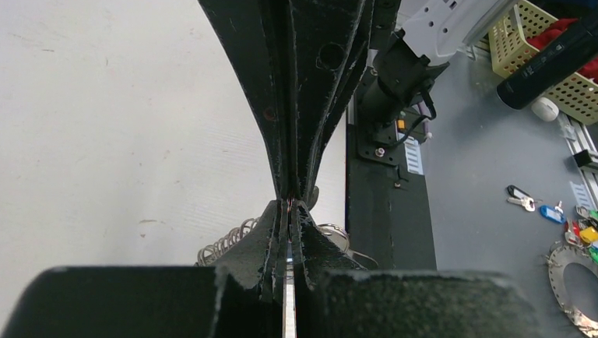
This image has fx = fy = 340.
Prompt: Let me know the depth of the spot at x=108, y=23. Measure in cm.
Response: Around 47.1 centimetres.

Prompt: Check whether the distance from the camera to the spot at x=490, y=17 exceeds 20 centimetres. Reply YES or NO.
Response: YES.

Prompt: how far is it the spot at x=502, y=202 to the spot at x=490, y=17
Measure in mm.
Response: Just about 305 millimetres.

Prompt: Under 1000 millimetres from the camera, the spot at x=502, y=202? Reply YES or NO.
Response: YES.

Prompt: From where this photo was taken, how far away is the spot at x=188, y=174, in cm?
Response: It's 40.3 centimetres away.

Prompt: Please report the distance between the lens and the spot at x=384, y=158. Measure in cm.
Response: 50.8 centimetres from the camera.

